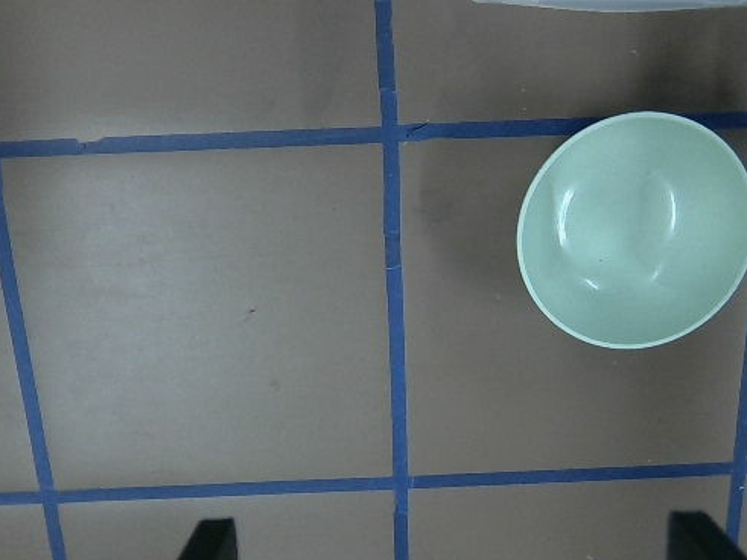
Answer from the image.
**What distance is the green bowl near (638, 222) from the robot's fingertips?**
The green bowl near (638, 222) is 33.4 cm away.

